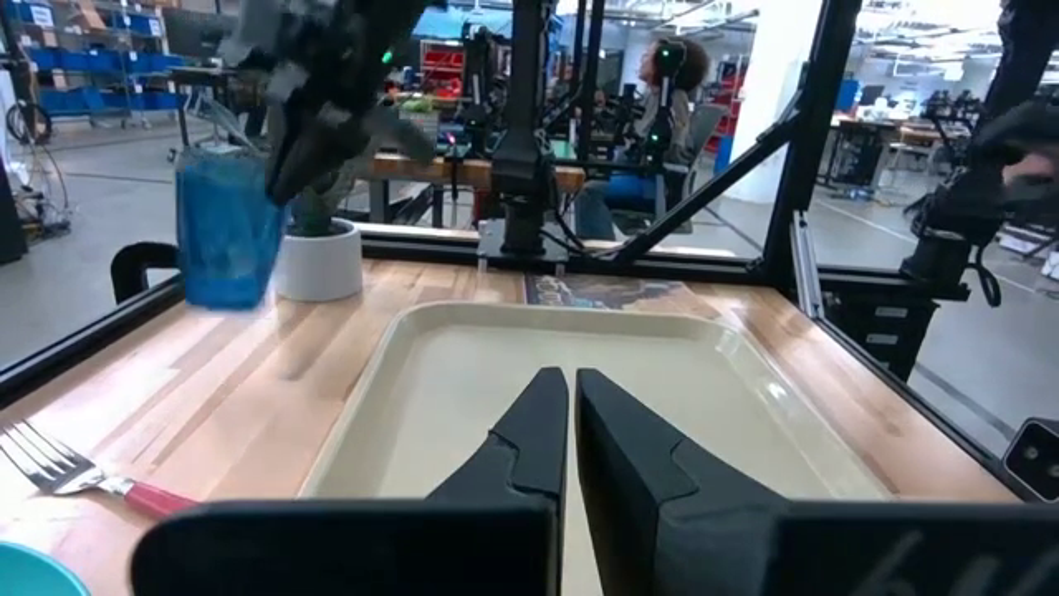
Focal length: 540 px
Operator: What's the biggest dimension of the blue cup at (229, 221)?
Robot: 0.134 m
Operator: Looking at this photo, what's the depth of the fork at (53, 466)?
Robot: 0.337 m
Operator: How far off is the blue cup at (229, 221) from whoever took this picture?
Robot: 0.438 m
